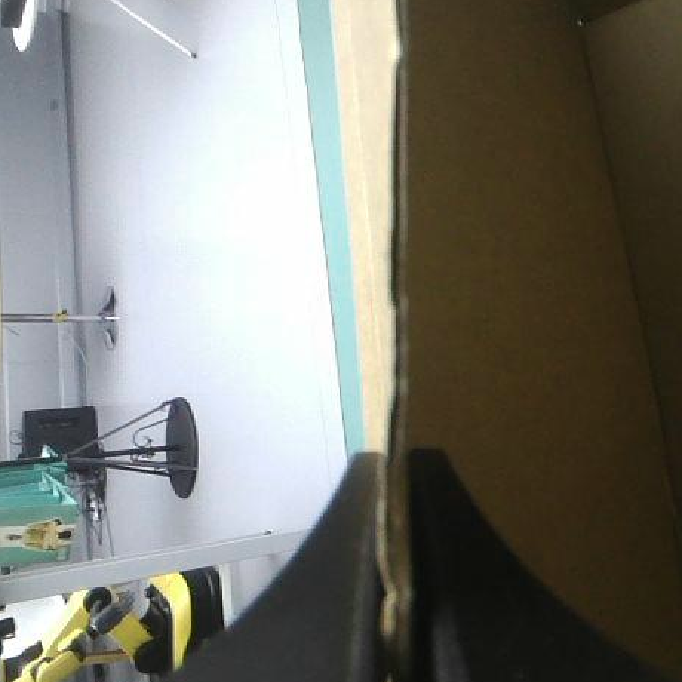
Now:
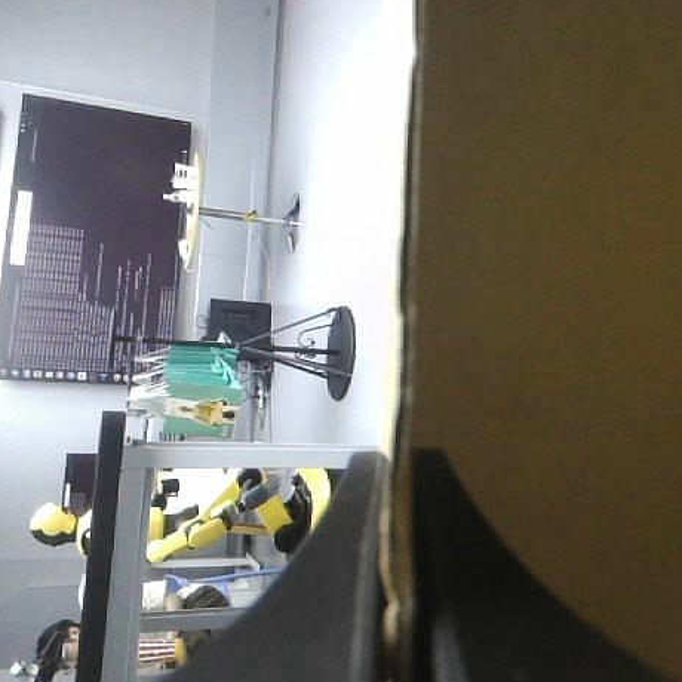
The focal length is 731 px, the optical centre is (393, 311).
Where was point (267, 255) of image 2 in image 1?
[83, 355]
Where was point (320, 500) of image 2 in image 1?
[181, 608]
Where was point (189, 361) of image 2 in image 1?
[10, 483]
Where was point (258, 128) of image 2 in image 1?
[58, 224]
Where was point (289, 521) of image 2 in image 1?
[149, 637]
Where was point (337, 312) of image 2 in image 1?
[172, 404]
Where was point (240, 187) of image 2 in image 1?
[44, 287]
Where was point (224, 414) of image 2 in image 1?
[59, 535]
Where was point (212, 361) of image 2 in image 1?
[38, 478]
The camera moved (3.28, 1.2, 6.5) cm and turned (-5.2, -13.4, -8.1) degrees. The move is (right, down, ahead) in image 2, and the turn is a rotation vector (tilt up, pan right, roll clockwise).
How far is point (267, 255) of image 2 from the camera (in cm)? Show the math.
In image 1: (83, 355)
Lens distortion: small
Without the rotation = (83, 355) rotated by (5.2, 13.4, 8.1) degrees = (271, 258)
Shift in x = 271 - 267 = 4 px, too small to triangulate
Depth ≈ 466.8 cm
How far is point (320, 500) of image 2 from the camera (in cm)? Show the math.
In image 1: (181, 608)
Lens distortion: small
Without the rotation = (181, 608) rotated by (5.2, 13.4, 8.1) degrees = (329, 504)
Shift in x = 329 - 320 = 9 px, too small to triangulate
Depth ≈ 281.5 cm
